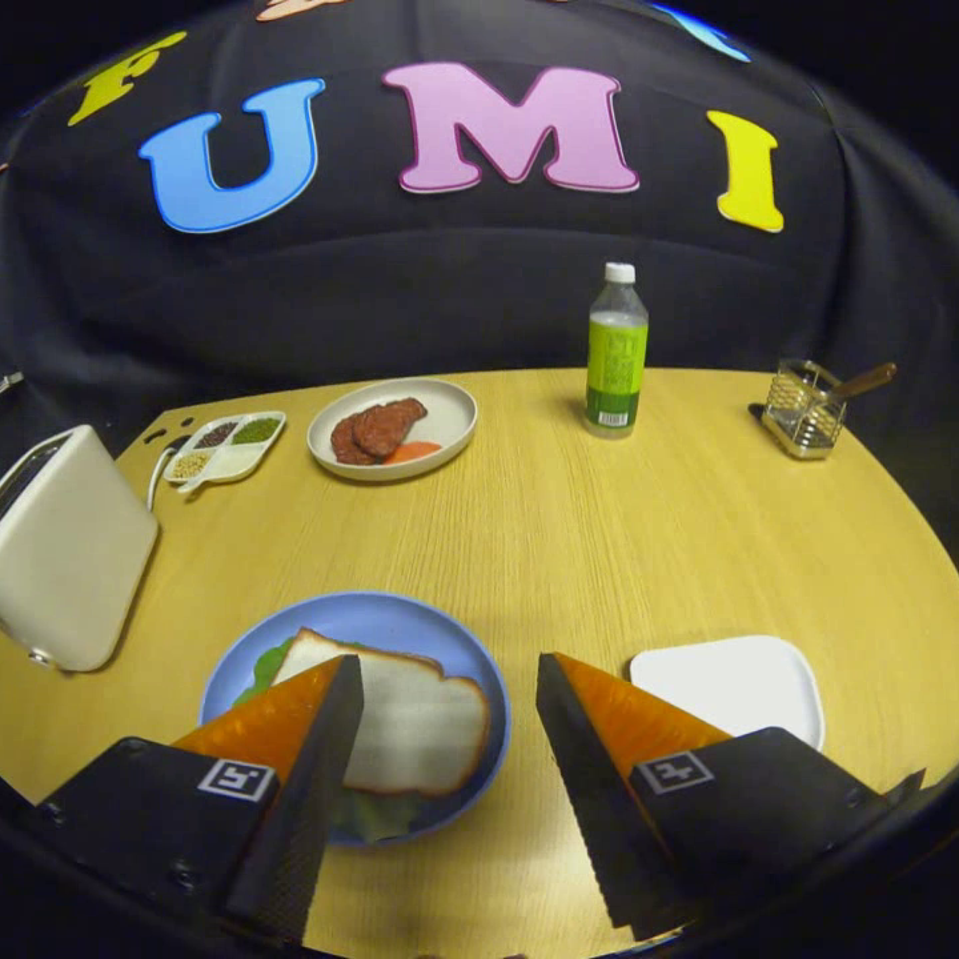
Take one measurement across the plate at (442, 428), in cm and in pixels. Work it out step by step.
Actual size ≈ 20.7 cm
Edge pixels: (311, 450), (478, 409)
Size in pixels = sqrt((478 - 311)^2 + (450 - 409)^2) = 172 px
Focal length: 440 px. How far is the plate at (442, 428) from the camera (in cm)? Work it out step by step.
Depth = focal length * actual size / size in pixels = 440 * 20.7 / 172 = 53.0 cm
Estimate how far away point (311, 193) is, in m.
0.46
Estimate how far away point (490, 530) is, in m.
0.38
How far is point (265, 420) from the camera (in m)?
0.57
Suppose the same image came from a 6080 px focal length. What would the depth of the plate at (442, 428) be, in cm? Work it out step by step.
Depth = focal length * actual size / size in pixels = 6080 * 20.7 / 172 = 731.7 cm
